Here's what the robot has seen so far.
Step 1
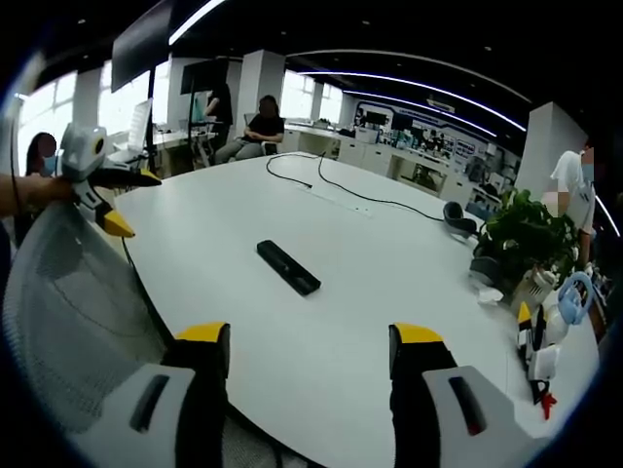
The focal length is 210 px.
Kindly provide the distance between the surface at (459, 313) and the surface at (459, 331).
0.05 m
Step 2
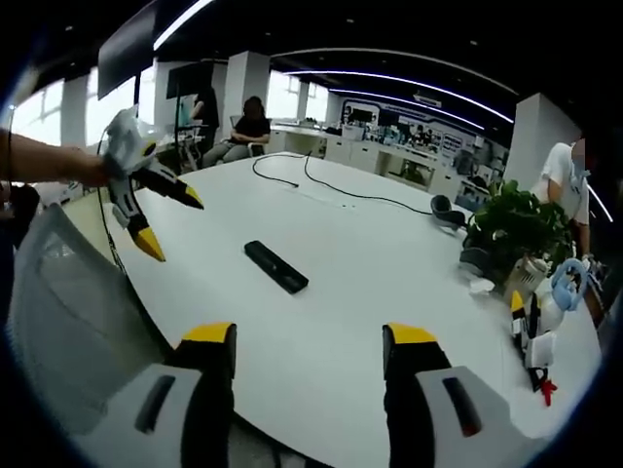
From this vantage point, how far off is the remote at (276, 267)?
0.35 m
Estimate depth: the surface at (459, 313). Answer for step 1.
0.30 m
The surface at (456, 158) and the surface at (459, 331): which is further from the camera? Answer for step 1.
the surface at (456, 158)
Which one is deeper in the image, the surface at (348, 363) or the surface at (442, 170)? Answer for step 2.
the surface at (442, 170)
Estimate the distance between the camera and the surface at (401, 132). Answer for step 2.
4.86 m
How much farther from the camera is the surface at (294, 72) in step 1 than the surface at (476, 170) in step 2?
2.16 m
